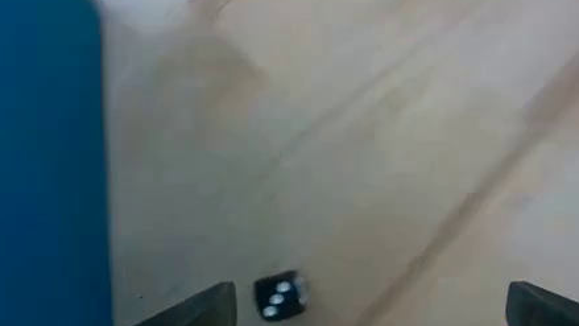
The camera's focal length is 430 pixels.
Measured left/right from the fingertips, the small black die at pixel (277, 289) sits 2.8 centimetres to the left.
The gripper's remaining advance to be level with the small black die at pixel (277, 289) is 1.8 centimetres.
